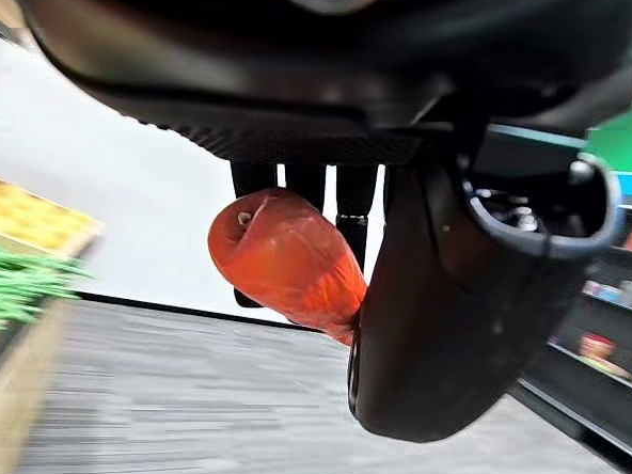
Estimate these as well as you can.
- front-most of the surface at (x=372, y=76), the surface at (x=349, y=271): the surface at (x=372, y=76)
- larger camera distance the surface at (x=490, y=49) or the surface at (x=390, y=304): the surface at (x=390, y=304)
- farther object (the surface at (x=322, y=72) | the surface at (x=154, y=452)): the surface at (x=154, y=452)
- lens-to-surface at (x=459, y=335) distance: 59 millimetres
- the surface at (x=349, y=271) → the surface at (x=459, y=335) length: 42 millimetres
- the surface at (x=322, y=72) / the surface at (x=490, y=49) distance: 22 millimetres
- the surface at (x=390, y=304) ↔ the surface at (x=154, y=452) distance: 1247 millimetres
